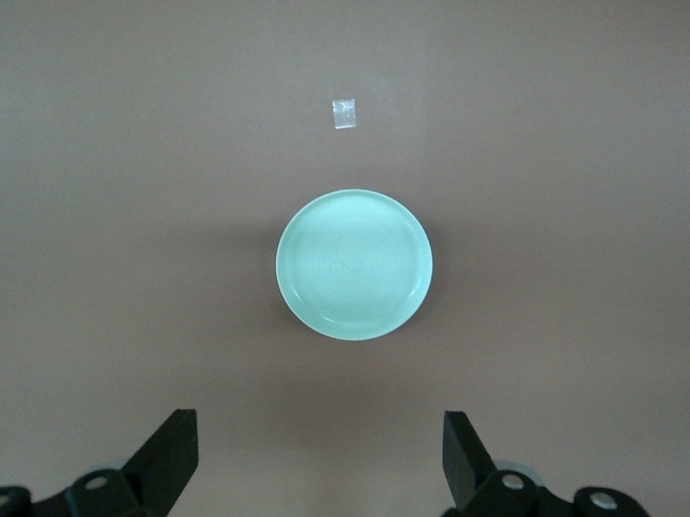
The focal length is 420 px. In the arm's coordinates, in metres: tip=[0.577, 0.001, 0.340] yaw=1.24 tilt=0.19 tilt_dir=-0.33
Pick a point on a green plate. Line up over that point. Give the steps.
Green plate: at (353, 257)
Going straight down, the gripper lands at: (338, 236)
Error right in the picture: about 0.016 m
Error up in the picture: about -0.026 m
Picture right, in the arm's axes = (cos(yaw), sin(yaw)) = (cos(1.24), sin(1.24)) = (0.325, 0.946)
Picture up, in the arm's axes = (-sin(yaw), cos(yaw)) = (-0.946, 0.325)
Move = error right * picture right + error up * picture up = 0.016 * (0.325, 0.946) + (-0.026) * (-0.946, 0.325) = (0.030, 0.007) m
New position = tip + move = (0.577, 0.001) + (0.030, 0.007) = (0.607, 0.008) m
Distance to move = sqrt(0.030^2 + 0.007^2) = 0.031 m
Lined up to begin with (within 0.02 m)? 0.031 >= 0.02, so no
